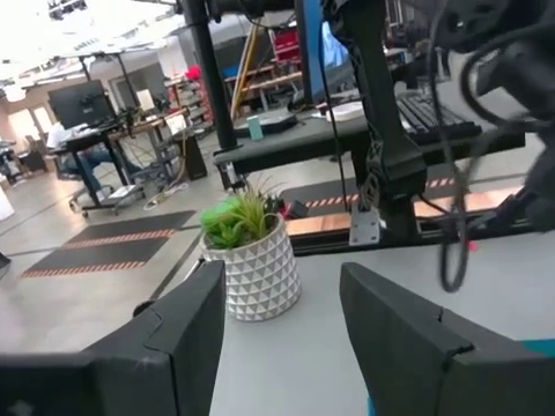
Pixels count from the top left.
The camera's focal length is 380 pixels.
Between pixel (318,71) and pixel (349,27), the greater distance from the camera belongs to pixel (318,71).
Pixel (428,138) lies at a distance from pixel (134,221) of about 316.9 cm.
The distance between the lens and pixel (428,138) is 85.7 cm.
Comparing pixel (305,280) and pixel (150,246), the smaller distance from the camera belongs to pixel (305,280).
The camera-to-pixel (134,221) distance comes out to 351.0 cm.
